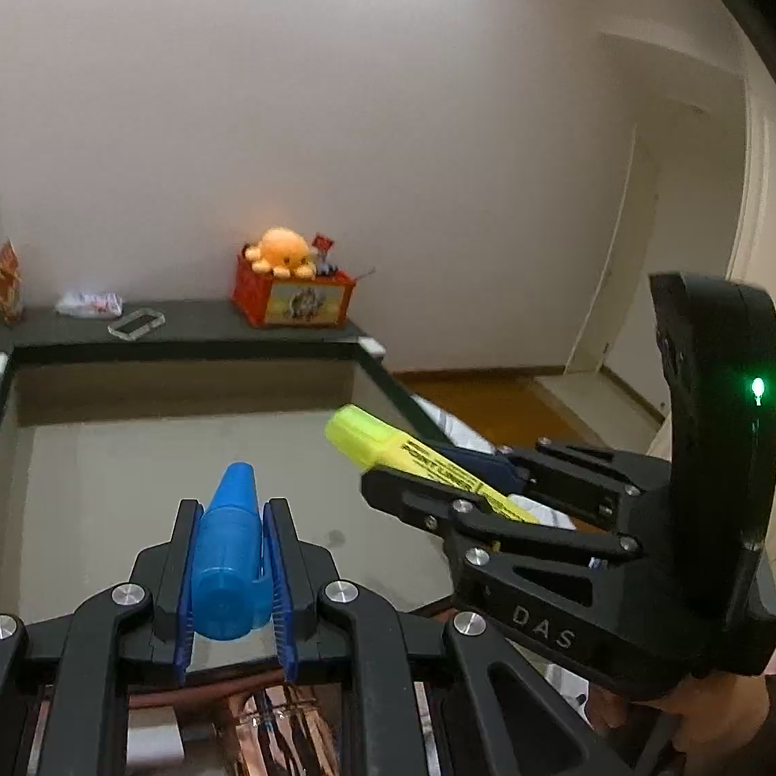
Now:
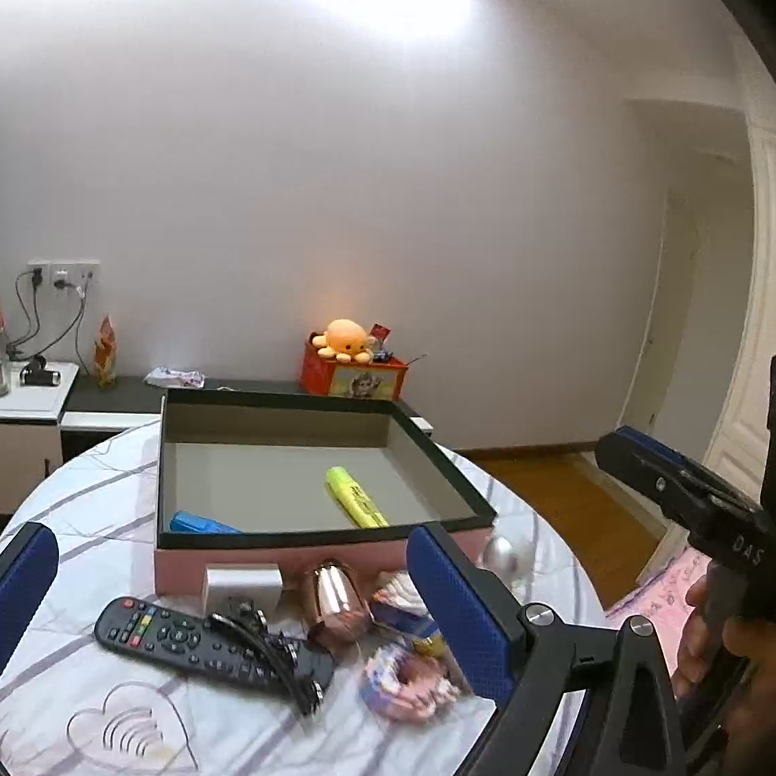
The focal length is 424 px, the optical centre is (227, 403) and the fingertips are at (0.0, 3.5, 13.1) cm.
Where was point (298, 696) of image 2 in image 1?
out of view
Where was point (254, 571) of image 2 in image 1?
[138, 730]
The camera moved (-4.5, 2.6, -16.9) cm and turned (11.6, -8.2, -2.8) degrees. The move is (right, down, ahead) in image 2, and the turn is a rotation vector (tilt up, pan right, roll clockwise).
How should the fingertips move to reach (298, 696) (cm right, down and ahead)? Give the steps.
Same point in image 1: out of view, so can't triangulate
Depth ≈ 19.7 cm
Right of the camera ≈ 4.1 cm
Down from the camera ≈ 16.8 cm
Offset = (right, down, depth) - fingertips = (4.1, 16.8, 19.7) - (0.0, 3.5, 13.1) = (4.1, 13.3, 6.6) cm
Would the fingertips close on that exact spot? no
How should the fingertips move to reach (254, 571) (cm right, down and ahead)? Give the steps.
Same point in image 1: (138, 730)
Lens distortion: too large to triangulate
Depth ≈ 26.4 cm
Right of the camera ≈ 1.8 cm
Down from the camera ≈ 11.1 cm
Offset = (right, down, depth) - fingertips = (1.8, 11.1, 26.4) - (0.0, 3.5, 13.1) = (1.8, 7.6, 13.3) cm
Would the fingertips close on that exact spot? no
